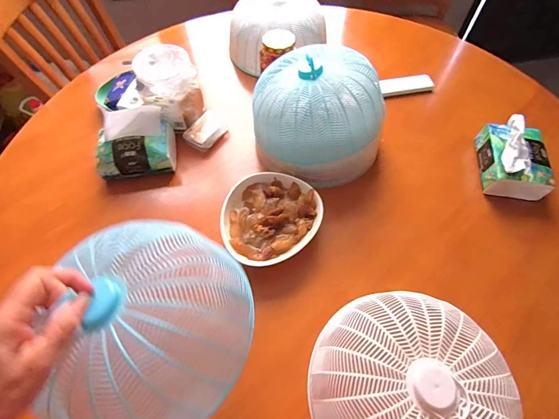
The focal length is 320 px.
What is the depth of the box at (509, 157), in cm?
58.9
